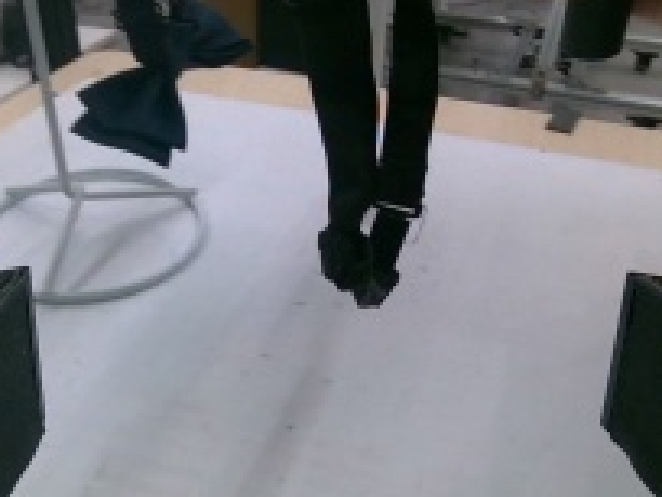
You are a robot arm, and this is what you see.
The point at (160,290) sits 14.3 in from the camera.
The point at (235,391) sits 12.1 in from the camera.
The point at (134,254) sits 15.2 in from the camera.
